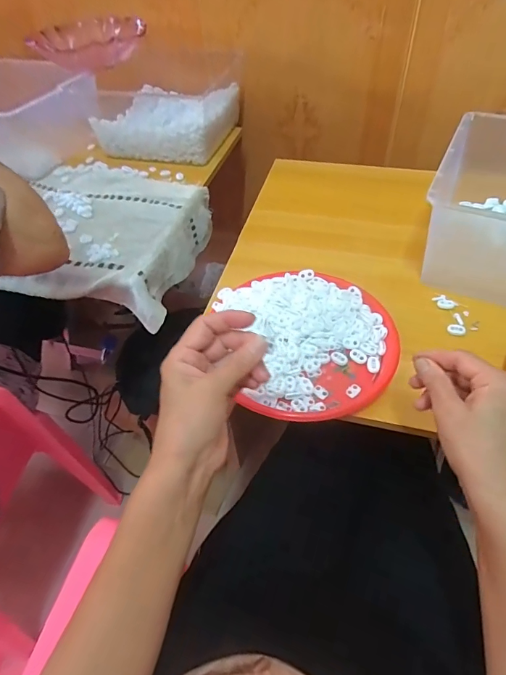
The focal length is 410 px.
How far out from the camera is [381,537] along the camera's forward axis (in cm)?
45.5

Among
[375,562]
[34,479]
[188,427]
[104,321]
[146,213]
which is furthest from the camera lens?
[104,321]

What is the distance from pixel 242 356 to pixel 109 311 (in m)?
1.039

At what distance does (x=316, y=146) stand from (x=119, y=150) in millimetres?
456

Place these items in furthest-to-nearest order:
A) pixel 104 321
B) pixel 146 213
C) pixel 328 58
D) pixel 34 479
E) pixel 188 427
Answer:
pixel 104 321
pixel 34 479
pixel 328 58
pixel 146 213
pixel 188 427

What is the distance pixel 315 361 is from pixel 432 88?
0.709 m

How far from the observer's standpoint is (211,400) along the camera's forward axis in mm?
299

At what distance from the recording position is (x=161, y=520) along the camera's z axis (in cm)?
29.7

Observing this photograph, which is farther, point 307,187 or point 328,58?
point 328,58

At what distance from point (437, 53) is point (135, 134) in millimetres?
617

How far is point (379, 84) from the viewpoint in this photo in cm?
87.3

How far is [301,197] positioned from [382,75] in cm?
37.9

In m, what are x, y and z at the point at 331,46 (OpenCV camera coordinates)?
(0.161, -0.595, 0.848)

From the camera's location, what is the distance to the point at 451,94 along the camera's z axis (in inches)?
33.61

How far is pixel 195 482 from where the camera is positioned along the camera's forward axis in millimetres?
301

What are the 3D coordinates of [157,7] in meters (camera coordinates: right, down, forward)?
(-0.201, -0.694, 0.871)

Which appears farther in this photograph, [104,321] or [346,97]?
[104,321]

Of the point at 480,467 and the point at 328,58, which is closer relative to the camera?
the point at 480,467

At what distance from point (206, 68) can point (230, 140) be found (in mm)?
181

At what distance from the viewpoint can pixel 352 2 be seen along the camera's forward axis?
2.582 feet

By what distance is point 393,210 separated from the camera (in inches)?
27.31

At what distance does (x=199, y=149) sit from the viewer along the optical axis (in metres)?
0.822

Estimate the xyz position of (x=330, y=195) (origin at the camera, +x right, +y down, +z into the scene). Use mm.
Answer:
(135, -247, 722)
